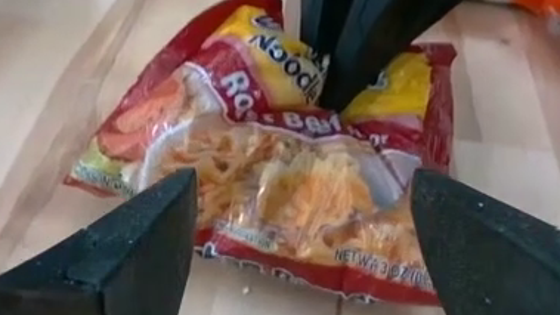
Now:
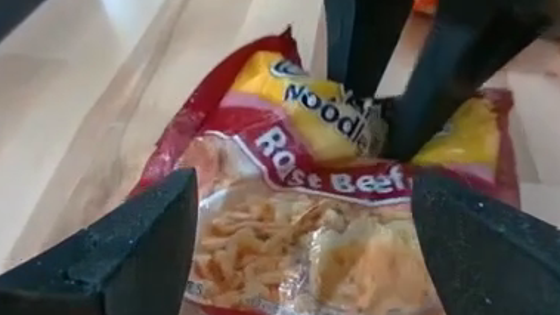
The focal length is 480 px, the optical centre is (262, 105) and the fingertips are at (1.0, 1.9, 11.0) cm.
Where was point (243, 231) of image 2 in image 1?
[204, 160]
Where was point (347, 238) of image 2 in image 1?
[293, 169]
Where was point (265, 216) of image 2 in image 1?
[223, 147]
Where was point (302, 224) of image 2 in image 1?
[256, 155]
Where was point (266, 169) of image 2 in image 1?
[227, 107]
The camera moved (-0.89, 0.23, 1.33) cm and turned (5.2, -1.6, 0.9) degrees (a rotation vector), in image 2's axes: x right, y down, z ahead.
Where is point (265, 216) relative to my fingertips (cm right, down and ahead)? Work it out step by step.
Match in image 1: (223, 147)
Lens distortion: small
Without the rotation = (223, 147) rotated by (-5.2, 1.6, -0.9) degrees = (237, 192)
Shift in x = 237 - 265 = -28 px
Pixels from centre = 237 - 262 = -25 px
Depth = (focal length × move right - pixels from centre × move ahead) / shift = (480 × (-0.89) - (-25) × 1.33) / (-28) = (-427.2 - (-33.25)) / (-28) = -393.95 / (-28) = 14.1 cm
Right of the camera = (x - centre x) × depth / focal length = (265 - 262) × 14.1 / 480 = 0.1 cm
Down from the camera = (y - centre y) × depth / focal length = (216 - 105) × 14.1 / 480 = 3.3 cm
From the fingertips = (right, down, depth) - fingertips = (0.1, 3.3, 14.1) - (1.0, 1.9, 11.0) = (-0.9, 1.4, 3.1) cm
Between the fingers? no
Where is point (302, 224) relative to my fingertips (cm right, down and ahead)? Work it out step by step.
Match in image 1: (256, 155)
Lens distortion: small
Without the rotation = (256, 155) rotated by (-5.2, 1.6, -0.9) degrees = (271, 200)
Shift in x = 271 - 302 = -31 px
Pixels from centre = 271 - 262 = 9 px
Depth = (focal length × move right - pixels from centre × move ahead) / shift = (480 × (-0.89) - 9 × 1.33) / (-31) = (-427.2 - 11.97) / (-31) = -439.17 / (-31) = 14.2 cm
Right of the camera = (x - centre x) × depth / focal length = (302 - 262) × 14.2 / 480 = 1.2 cm
Down from the camera = (y - centre y) × depth / focal length = (224 - 105) × 14.2 / 480 = 3.5 cm
From the fingertips = (right, down, depth) - fingertips = (1.2, 3.5, 14.2) - (1.0, 1.9, 11.0) = (0.2, 1.6, 3.2) cm
Between the fingers? no
